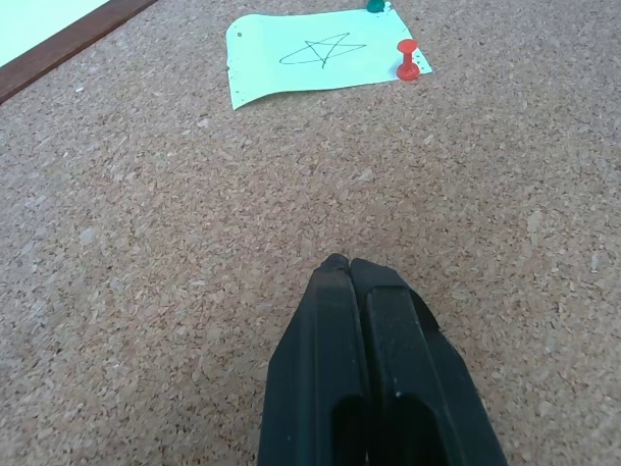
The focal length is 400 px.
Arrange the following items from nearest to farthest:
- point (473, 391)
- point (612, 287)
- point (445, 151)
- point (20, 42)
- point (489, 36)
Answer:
1. point (473, 391)
2. point (612, 287)
3. point (445, 151)
4. point (489, 36)
5. point (20, 42)

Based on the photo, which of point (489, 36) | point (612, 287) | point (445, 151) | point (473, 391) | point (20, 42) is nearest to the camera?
point (473, 391)

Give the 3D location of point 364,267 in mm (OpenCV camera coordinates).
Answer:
(13, 8, 95)

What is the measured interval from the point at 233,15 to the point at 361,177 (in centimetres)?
11.0

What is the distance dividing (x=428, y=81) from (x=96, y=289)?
13.1 centimetres

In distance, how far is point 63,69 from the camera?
0.552 ft

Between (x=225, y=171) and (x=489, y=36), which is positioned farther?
(x=489, y=36)

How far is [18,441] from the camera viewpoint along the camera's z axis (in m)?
0.092

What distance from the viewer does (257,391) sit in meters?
0.094

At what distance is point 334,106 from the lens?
0.144 metres

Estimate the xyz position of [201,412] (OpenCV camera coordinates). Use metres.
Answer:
(-0.025, 0.042, 0.093)

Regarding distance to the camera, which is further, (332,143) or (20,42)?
(20,42)

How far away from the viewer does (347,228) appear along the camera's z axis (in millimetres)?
116

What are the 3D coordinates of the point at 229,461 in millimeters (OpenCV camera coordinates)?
(-18, 50, 87)

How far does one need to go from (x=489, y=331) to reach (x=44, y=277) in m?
0.122

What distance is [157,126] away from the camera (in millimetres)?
145

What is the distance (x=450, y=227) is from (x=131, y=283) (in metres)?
0.091

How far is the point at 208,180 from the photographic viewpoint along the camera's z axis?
12.9 cm

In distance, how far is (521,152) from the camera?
4.97 inches

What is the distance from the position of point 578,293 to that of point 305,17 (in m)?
0.149

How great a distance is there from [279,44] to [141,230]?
9.6cm

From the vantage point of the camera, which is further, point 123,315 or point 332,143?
point 332,143

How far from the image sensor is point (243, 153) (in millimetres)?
135
